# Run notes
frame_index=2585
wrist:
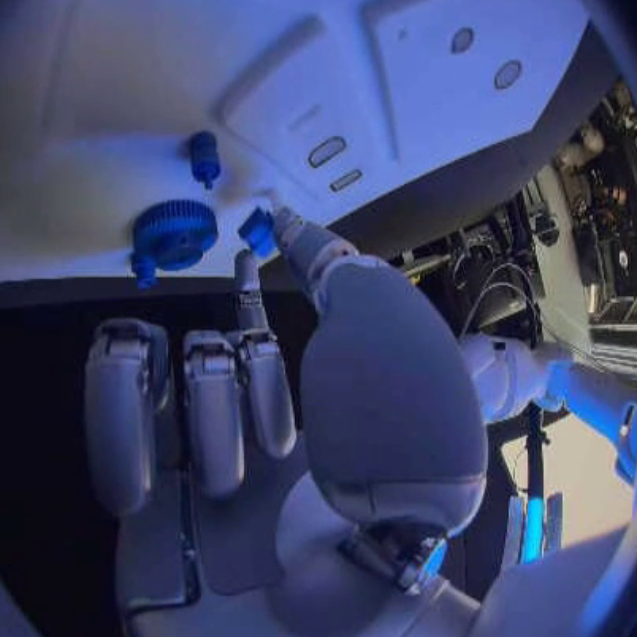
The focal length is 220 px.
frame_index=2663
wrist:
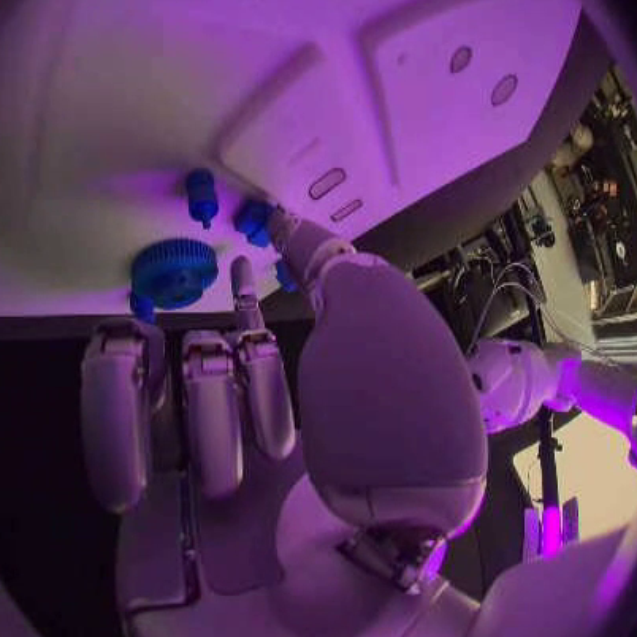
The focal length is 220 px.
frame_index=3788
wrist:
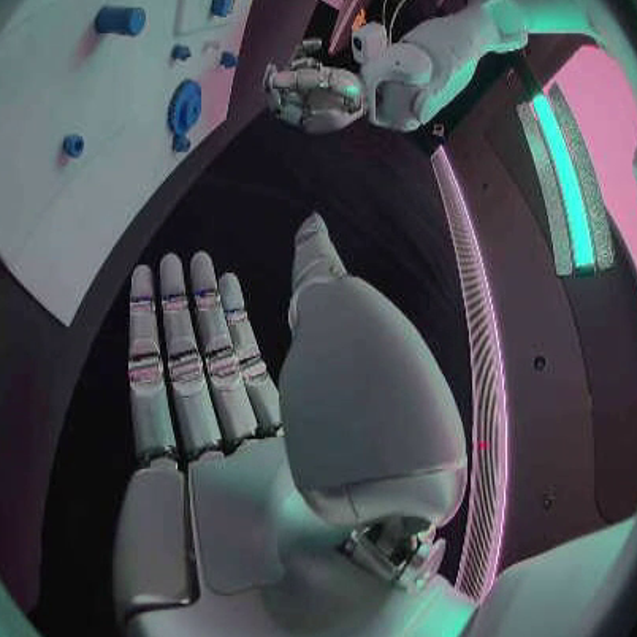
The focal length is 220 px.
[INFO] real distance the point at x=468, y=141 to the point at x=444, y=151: 41.6 centimetres.
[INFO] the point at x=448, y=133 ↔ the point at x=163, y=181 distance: 339.4 centimetres.
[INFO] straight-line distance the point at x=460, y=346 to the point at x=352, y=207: 112.5 centimetres.
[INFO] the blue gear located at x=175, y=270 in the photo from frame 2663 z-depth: 11.0 centimetres.
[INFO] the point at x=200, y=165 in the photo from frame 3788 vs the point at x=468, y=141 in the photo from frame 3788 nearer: The point at x=200, y=165 in the photo from frame 3788.
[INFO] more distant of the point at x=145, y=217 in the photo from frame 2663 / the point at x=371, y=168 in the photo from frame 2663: The point at x=371, y=168 in the photo from frame 2663.
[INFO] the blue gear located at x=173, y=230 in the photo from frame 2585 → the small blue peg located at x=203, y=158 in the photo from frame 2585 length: 5.5 centimetres.
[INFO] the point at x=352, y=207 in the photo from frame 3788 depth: 115.9 centimetres.
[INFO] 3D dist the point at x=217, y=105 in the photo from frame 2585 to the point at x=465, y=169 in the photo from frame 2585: 25.1 centimetres.
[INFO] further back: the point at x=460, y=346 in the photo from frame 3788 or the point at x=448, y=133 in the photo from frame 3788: The point at x=448, y=133 in the photo from frame 3788.
